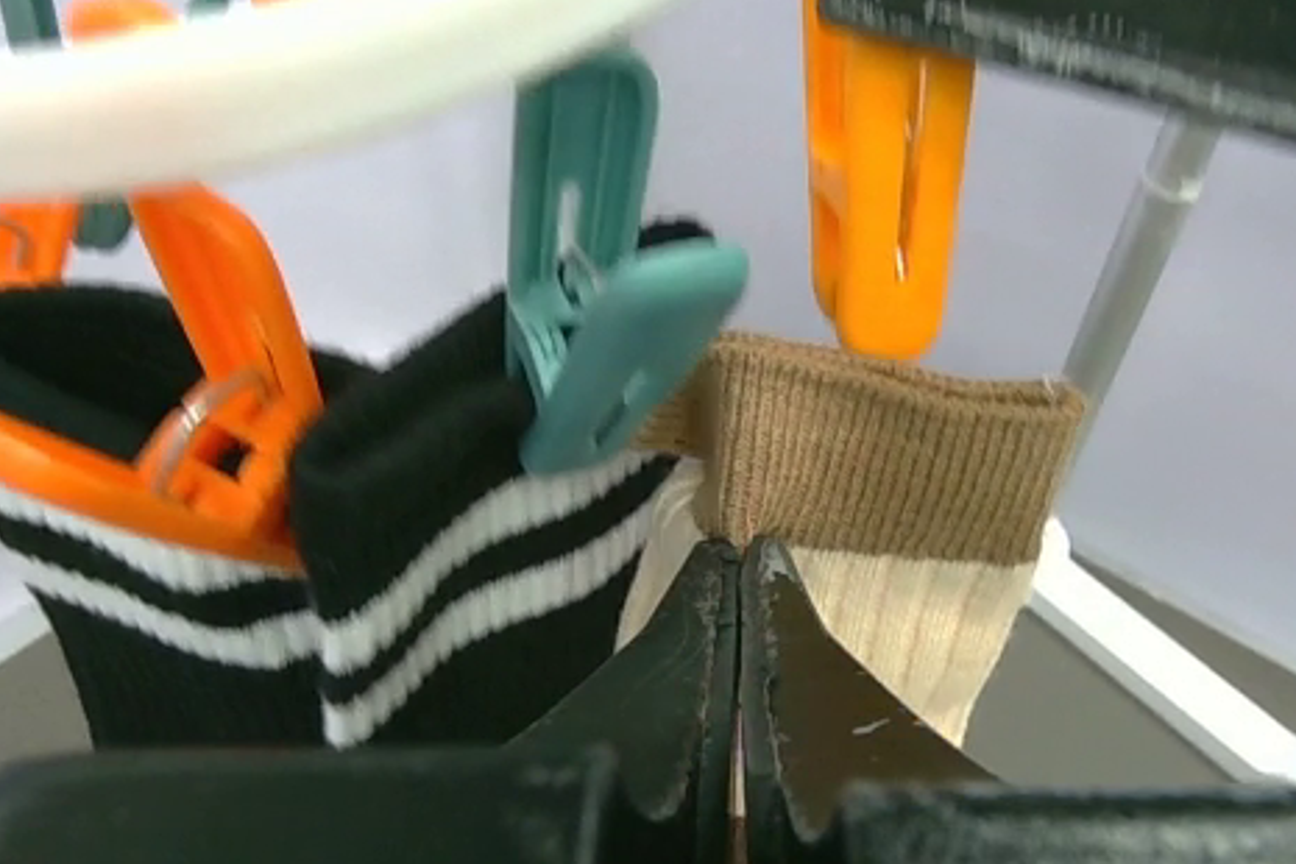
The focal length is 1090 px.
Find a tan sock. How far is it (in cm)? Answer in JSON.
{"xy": [907, 480], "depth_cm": 13.8}
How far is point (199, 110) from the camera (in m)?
0.082
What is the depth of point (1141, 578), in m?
0.652
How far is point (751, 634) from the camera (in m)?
0.108
